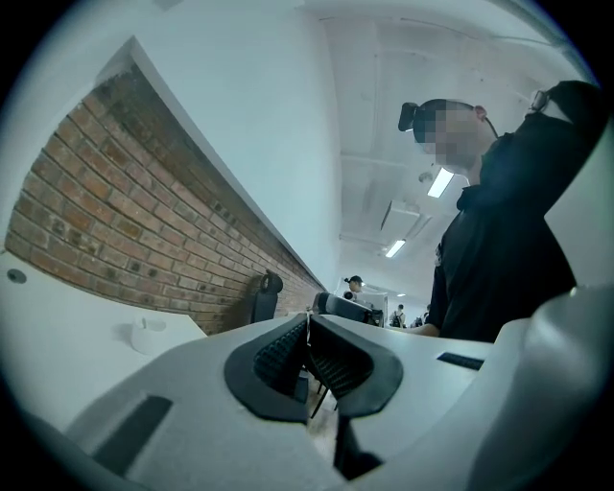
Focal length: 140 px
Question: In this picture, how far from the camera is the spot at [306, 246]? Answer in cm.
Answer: 164.3 cm

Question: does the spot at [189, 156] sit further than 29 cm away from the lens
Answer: Yes

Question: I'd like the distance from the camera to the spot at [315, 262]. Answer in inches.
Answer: 84.8 in

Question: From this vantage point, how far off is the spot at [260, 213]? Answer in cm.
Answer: 83.7 cm

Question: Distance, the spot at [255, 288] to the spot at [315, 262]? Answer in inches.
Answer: 45.6 in

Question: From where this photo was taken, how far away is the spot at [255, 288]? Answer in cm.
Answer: 113.7 cm

